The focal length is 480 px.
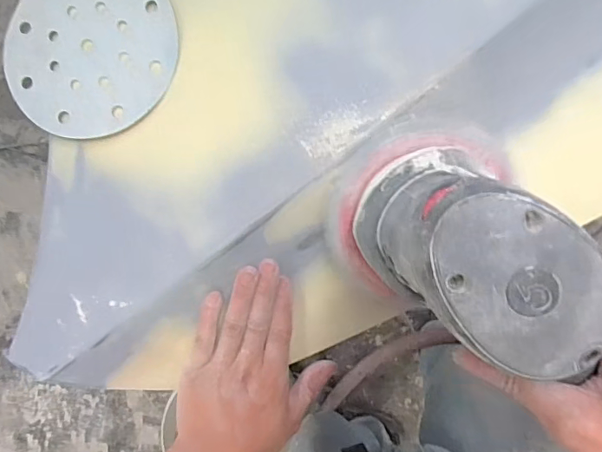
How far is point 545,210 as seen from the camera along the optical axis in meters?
0.207

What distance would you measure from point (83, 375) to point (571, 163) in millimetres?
415

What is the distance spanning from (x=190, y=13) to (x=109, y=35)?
68 millimetres

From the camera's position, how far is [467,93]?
364 millimetres

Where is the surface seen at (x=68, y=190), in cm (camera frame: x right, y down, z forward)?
(-18.6, -2.8, 37.0)

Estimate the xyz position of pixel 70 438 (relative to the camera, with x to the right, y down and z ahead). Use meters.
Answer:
(-0.643, 0.593, 1.296)

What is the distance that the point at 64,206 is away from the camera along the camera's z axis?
0.369 meters

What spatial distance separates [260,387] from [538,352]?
0.231 metres

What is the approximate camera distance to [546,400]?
0.825 feet

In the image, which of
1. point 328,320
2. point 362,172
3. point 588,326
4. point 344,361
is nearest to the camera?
point 588,326

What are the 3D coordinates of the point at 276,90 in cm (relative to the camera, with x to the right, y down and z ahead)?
(-2.0, -10.3, 36.6)

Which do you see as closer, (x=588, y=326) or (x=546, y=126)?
(x=588, y=326)

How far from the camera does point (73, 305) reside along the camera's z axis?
36.9 centimetres

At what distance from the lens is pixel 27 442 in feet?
4.302

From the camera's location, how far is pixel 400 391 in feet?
4.260

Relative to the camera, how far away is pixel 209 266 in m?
0.367

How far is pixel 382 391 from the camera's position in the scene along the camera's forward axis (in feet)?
4.249

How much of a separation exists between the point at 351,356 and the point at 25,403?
932 millimetres

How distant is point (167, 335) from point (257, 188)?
0.468ft

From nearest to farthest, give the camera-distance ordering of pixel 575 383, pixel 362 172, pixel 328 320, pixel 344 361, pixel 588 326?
pixel 588 326
pixel 575 383
pixel 362 172
pixel 328 320
pixel 344 361

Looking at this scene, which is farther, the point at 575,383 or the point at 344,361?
the point at 344,361

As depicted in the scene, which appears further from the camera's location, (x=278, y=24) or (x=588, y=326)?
(x=278, y=24)

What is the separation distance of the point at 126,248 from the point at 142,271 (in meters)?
0.022
